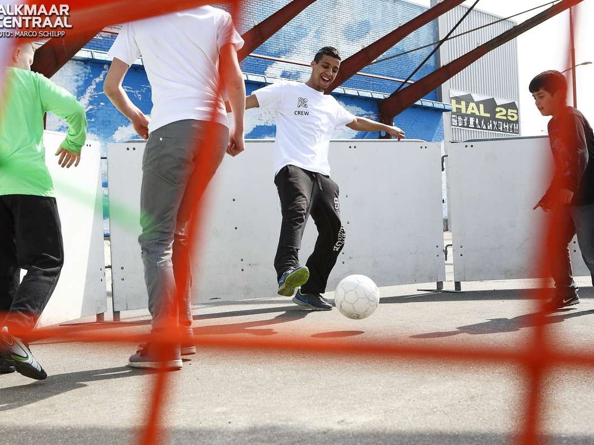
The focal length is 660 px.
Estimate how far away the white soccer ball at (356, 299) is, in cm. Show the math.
Edges: (334, 296), (379, 296)
Physical span ≈ 20.8 cm
Span in the image = 379 - 334 = 45 px
Depth = focal length * physical span / span in the image = 660 * 20.8 / 45 = 305.1 cm
